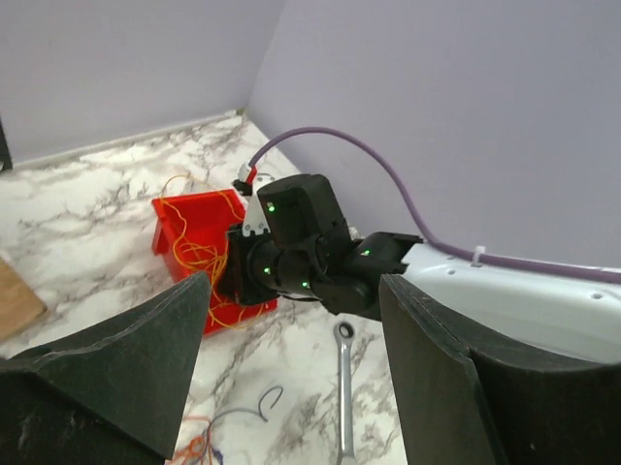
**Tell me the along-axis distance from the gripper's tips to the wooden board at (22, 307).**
0.123 meters

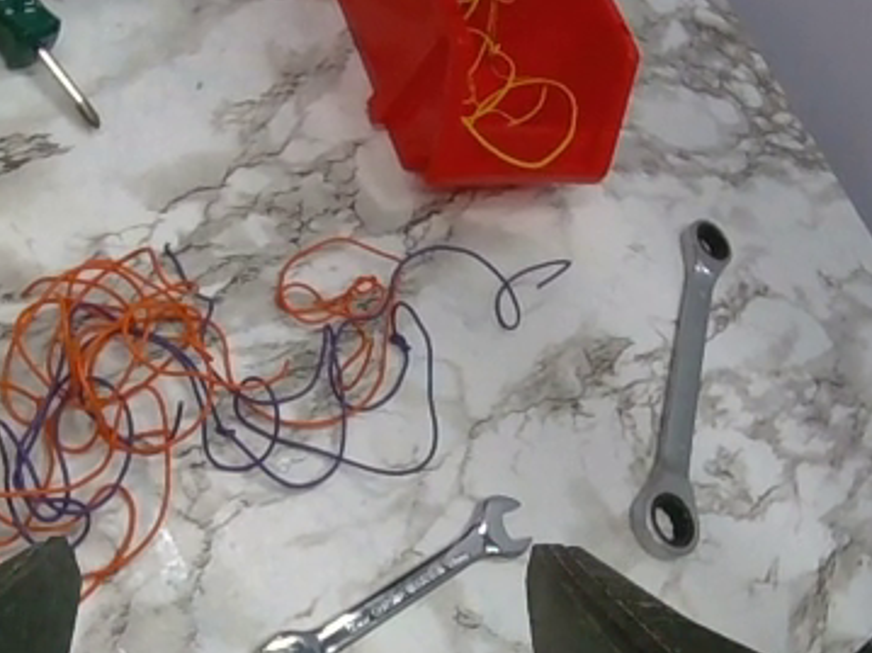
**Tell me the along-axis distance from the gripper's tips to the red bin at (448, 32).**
0.337 meters

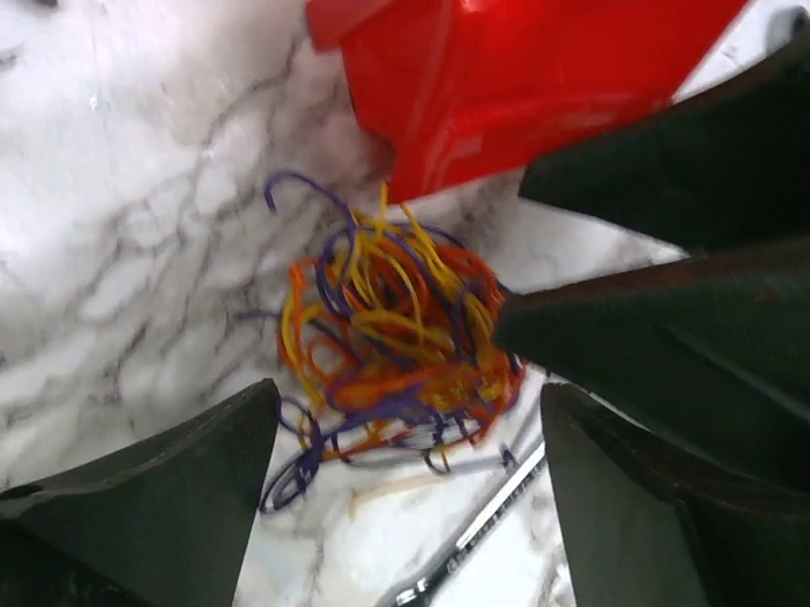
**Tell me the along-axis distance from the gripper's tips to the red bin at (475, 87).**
0.044 meters

